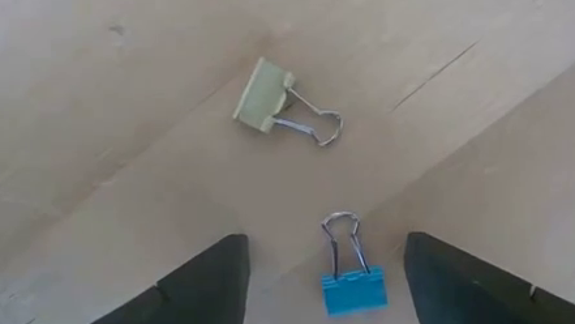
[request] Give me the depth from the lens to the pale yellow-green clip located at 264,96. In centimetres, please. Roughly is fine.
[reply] 9 cm.
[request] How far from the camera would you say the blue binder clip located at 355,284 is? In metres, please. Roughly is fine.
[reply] 0.10 m.
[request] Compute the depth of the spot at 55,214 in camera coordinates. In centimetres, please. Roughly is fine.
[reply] 9 cm.
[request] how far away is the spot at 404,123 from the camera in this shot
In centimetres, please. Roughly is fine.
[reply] 9 cm.
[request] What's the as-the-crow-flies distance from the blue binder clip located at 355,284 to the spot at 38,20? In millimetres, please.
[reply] 87 mm.
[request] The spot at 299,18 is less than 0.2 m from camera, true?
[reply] Yes.
